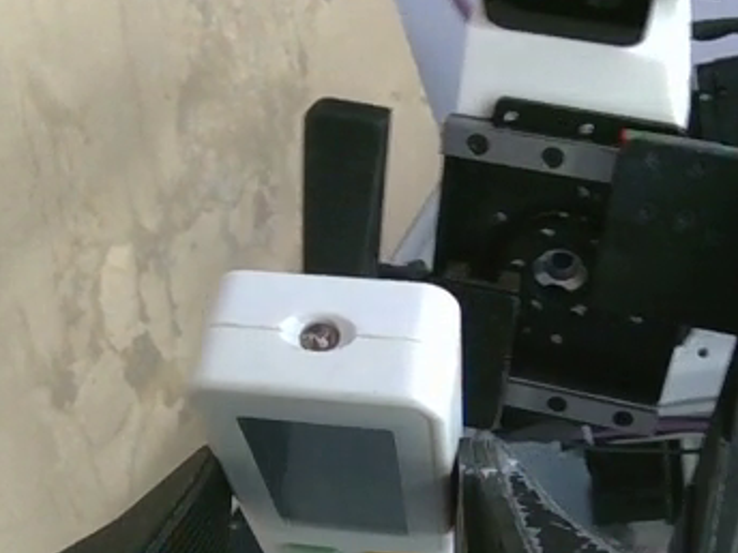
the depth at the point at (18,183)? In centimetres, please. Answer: The distance from the camera to the point at (18,183) is 34.1 cm.
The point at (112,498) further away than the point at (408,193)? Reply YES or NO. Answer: NO
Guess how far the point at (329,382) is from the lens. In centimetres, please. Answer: The point at (329,382) lies at roughly 11.4 cm from the camera.
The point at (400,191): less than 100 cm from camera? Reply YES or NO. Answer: YES
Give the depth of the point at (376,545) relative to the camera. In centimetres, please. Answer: The point at (376,545) has a depth from the camera of 14.4 cm.
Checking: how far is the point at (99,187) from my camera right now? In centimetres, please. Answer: The point at (99,187) sits 38.0 cm from the camera.
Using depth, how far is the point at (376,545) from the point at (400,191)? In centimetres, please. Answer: The point at (376,545) and the point at (400,191) sit about 51.3 cm from each other.
